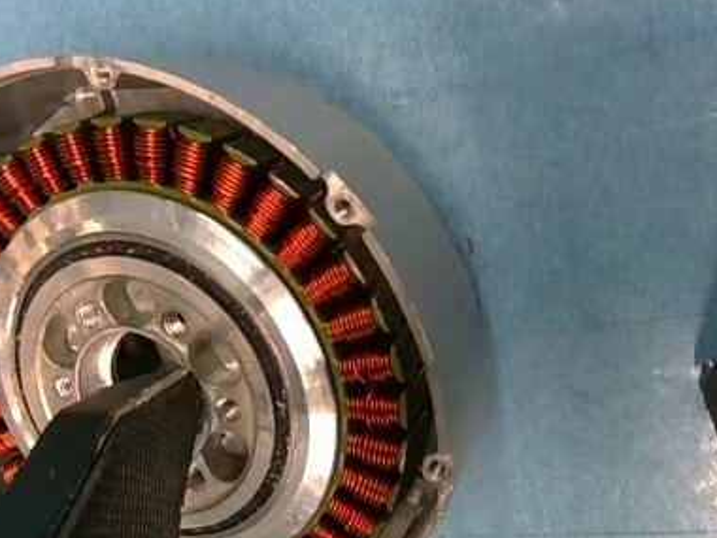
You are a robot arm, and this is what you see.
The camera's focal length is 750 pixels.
Camera distance of the motor housing seen at column 166, row 352? Reply in plain English.
Maybe 11 cm.
Please tell me the depth of the point at column 566, row 270 as seen from the camera. Reply in plain English.
About 11 cm from the camera.
what depth is the point at column 508, row 210 at
Reply in plain English.
Maybe 11 cm.
camera to the point at column 121, row 216 distance pls
Reply in plain English.
10 cm.
